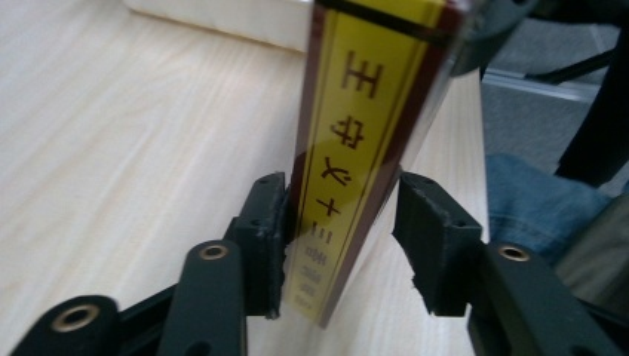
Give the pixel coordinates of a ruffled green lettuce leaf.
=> can't see any ruffled green lettuce leaf
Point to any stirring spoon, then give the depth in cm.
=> not in view
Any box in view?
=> yes
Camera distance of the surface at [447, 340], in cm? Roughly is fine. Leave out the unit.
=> 15
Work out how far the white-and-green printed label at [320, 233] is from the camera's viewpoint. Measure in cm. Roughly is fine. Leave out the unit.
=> white-and-green printed label not visible
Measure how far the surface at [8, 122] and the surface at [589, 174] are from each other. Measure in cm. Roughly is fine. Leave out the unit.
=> 57
